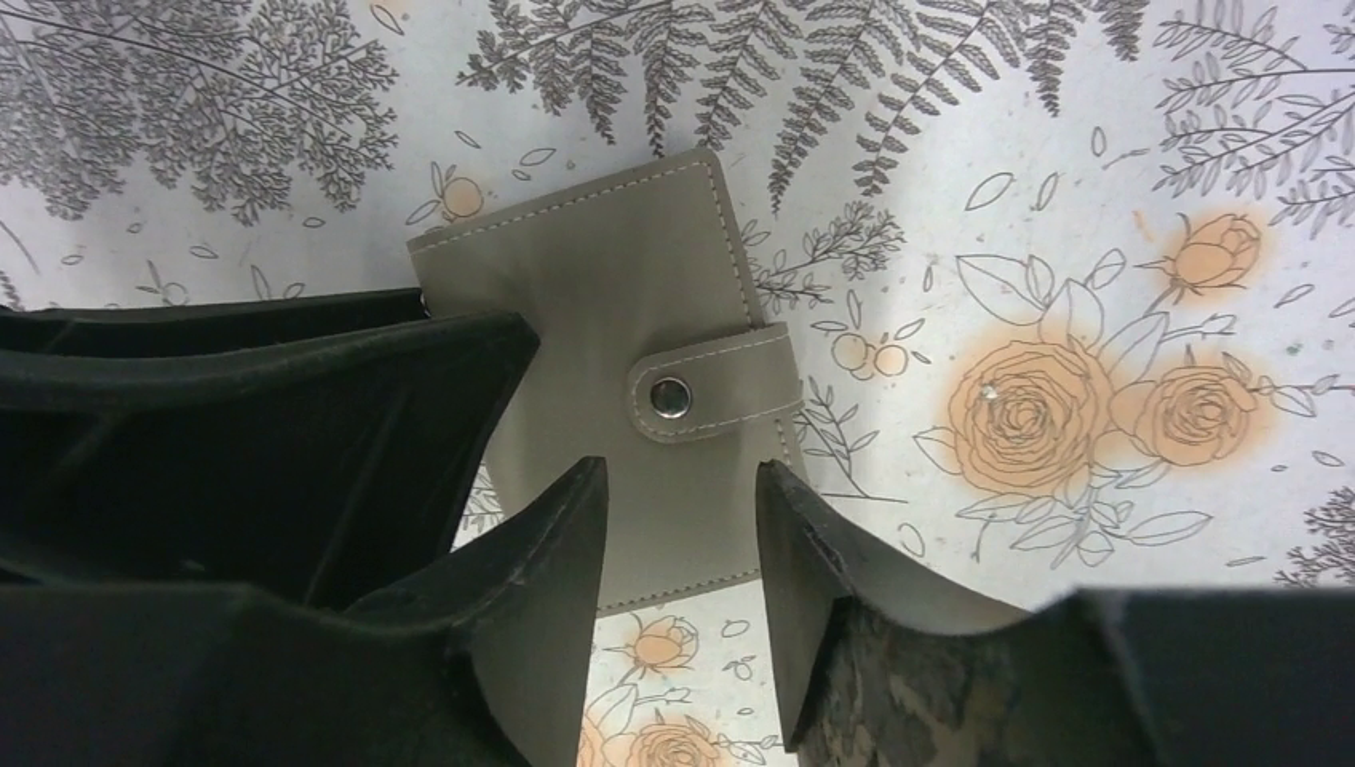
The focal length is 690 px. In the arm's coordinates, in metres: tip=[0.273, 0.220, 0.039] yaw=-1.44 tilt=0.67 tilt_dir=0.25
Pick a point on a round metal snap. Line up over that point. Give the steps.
Round metal snap: at (670, 395)
Spot straight below the gripper: (687, 453)
Error right in the image ≈ -0.003 m
Error up in the image ≈ 0.015 m
Image right, in the arm's axes = (cos(yaw), sin(yaw)) = (cos(-1.44), sin(-1.44)) = (0.130, -0.991)
Image up, in the arm's axes = (-sin(yaw), cos(yaw)) = (0.991, 0.130)
Move = error right × image right + error up × image up = -0.003 × (0.130, -0.991) + 0.015 × (0.991, 0.130) = (0.014, 0.005) m
Goal = tip + move = (0.273, 0.220) + (0.014, 0.005) = (0.287, 0.225) m
Length of the move = √(0.014² + 0.005²) = 0.015 m
Lined up before the move (within 0.02 m)? 0.015 < 0.02, so yes
